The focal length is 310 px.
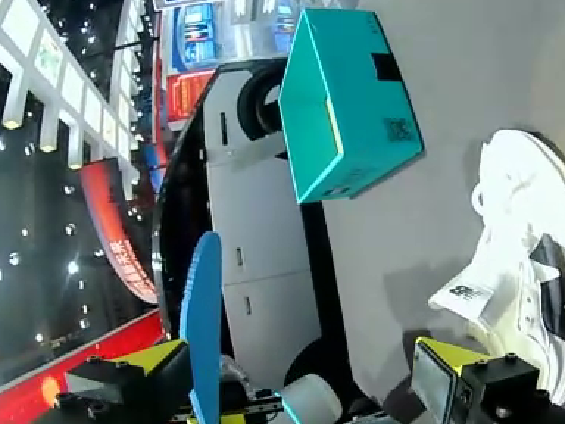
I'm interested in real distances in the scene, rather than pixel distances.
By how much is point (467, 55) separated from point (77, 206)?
6.430 meters

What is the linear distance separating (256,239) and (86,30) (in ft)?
21.618

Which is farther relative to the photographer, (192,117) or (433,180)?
(192,117)

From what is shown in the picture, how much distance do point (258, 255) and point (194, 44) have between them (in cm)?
553.7

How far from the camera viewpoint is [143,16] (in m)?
6.135

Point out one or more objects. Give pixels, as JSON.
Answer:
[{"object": "insole", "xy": [205, 365]}]

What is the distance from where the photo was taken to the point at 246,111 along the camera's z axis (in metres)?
2.797

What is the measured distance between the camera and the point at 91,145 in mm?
5583

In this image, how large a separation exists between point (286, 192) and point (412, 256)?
228.9 centimetres

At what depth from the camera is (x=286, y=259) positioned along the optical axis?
269.6 centimetres

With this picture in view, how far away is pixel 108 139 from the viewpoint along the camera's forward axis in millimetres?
5802

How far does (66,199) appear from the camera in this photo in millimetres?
4958

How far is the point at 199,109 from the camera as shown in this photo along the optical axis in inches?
110.42

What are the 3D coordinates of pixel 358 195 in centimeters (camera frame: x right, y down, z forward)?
(18.4, -4.3, 74.8)

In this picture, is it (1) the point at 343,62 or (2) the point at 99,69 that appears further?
(2) the point at 99,69

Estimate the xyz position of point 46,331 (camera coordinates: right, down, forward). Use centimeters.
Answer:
(-405.6, 191.7, 387.8)

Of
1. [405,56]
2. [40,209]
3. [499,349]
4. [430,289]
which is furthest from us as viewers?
[40,209]

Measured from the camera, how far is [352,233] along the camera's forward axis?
83.0cm
